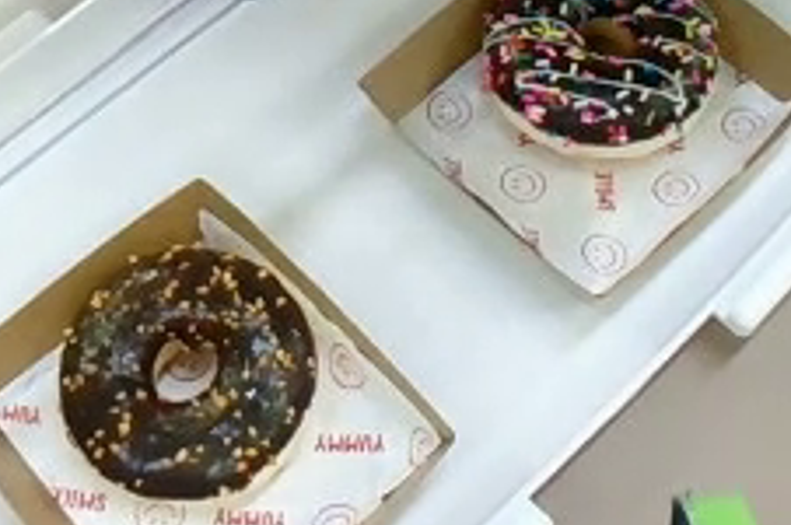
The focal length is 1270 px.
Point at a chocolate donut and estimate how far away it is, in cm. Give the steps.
Location: (197, 446)
Edge pixels: (61, 372), (313, 372)
Apparent size = 313 − 61 = 252 px
True size ≈ 9.0 cm
Distance = focal length × true size / apparent size = 1270 × 9.0 / 252 = 45.4 cm
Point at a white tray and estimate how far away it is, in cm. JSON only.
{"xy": [222, 85], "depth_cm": 53.0}
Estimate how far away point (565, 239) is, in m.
0.47
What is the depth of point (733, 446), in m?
0.44
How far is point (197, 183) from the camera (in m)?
0.47
